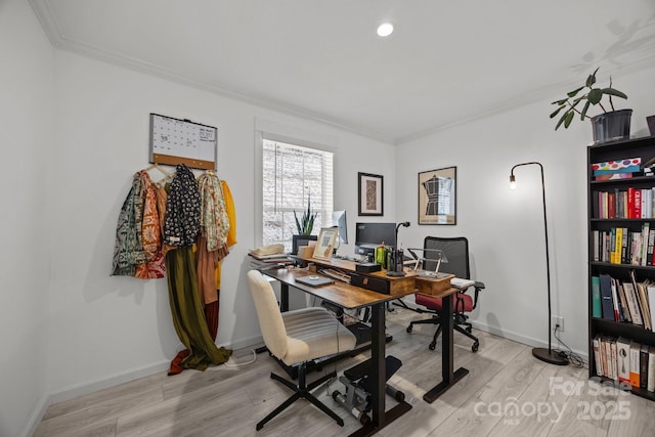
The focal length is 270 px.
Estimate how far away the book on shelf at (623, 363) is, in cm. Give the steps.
Endpoints: (622, 338), (622, 381)
True span: about 32.2 cm
Apparent span = 381 - 338 = 43 px
Depth = focal length * true span / apparent span = 270 * 32.2 / 43 = 202.2 cm
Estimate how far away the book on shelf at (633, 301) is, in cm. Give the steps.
Endpoints: (628, 282), (637, 324)
True span: about 31.7 cm
Apparent span = sqrt((637 - 628)^2 + (324 - 282)^2) = 43 px
Depth = focal length * true span / apparent span = 270 * 31.7 / 43 = 199.0 cm
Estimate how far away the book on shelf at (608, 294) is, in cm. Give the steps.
Endpoints: (604, 274), (609, 320)
True span: about 35.5 cm
Apparent span = sqrt((609 - 604)^2 + (320 - 274)^2) = 46 px
Depth = focal length * true span / apparent span = 270 * 35.5 / 46 = 208.4 cm
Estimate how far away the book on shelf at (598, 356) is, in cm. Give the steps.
Endpoints: (596, 336), (599, 376)
True span: about 31.2 cm
Apparent span = sqrt((599 - 596)^2 + (376 - 336)^2) = 40 px
Depth = focal length * true span / apparent span = 270 * 31.2 / 40 = 210.6 cm
